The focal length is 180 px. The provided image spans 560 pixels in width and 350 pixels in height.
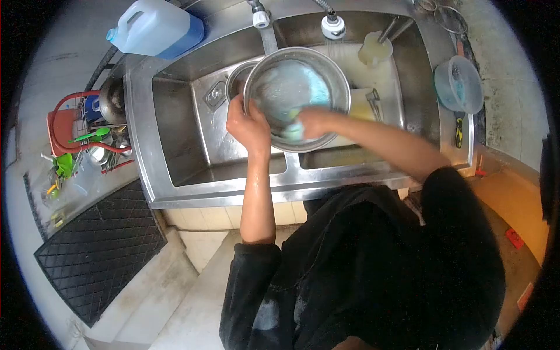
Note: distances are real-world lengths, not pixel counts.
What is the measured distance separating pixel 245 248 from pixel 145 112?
0.709 meters

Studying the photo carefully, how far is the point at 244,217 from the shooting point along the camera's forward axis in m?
0.379

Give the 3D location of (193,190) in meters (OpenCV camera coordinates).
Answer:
(-0.346, 0.043, 0.654)

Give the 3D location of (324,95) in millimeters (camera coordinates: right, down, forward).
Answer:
(124, -235, 452)

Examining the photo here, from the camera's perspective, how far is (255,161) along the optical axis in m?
0.355

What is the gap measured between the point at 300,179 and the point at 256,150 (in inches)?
9.19

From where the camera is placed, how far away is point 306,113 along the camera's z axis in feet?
1.296

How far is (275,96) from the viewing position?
17.72 inches

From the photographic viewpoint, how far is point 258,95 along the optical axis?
44.1 cm

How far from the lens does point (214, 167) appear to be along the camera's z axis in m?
0.922

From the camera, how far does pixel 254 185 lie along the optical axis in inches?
14.37

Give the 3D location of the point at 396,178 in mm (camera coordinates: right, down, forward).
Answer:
(357, -3, 468)

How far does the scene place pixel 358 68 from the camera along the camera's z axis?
0.647m

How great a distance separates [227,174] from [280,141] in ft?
1.915

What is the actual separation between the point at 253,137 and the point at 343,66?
65.9 cm

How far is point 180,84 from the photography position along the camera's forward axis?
68.5cm
